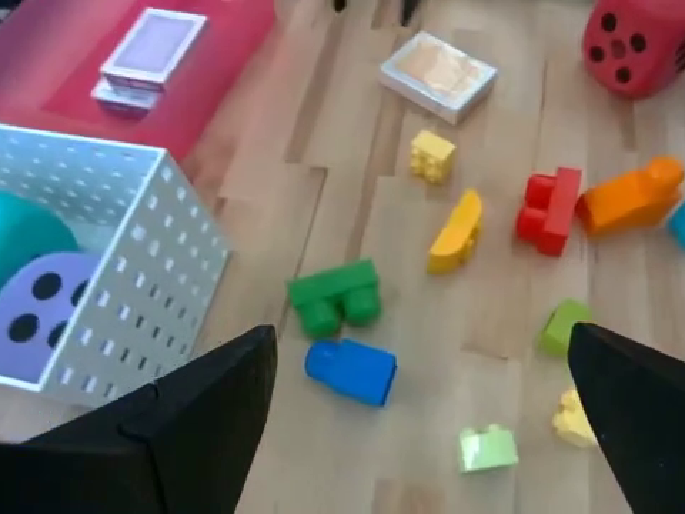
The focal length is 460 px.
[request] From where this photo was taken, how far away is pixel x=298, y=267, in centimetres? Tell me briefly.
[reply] Approximately 37.0 centimetres.
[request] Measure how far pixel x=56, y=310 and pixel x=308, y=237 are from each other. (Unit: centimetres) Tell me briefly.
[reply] approx 17.7 centimetres
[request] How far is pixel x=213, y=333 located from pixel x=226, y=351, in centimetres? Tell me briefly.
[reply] Roughly 27.4 centimetres in a straight line.
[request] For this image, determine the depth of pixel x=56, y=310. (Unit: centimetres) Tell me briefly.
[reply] Depth: 27.8 centimetres.
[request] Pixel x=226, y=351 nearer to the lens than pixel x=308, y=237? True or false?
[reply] True.
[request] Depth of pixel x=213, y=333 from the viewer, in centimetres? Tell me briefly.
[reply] Its depth is about 35.3 centimetres.
